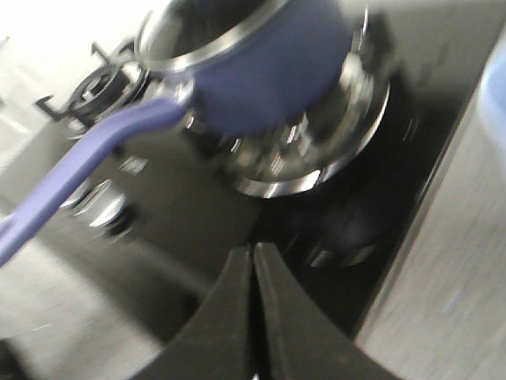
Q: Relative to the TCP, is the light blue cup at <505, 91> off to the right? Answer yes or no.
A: yes
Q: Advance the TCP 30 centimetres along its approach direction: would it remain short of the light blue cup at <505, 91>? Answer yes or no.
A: no
